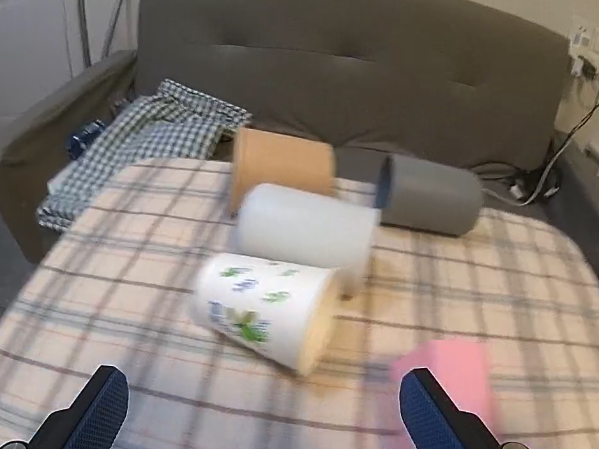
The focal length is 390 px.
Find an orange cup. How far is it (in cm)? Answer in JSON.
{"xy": [281, 167], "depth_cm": 32.9}
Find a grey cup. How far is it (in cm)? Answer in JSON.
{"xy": [431, 203], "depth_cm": 34.7}
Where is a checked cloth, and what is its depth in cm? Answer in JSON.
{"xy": [149, 135], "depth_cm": 81.6}
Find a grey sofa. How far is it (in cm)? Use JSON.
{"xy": [341, 83], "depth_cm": 88.5}
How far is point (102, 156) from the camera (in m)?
0.76
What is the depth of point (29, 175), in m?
0.73
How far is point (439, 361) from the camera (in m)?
0.20
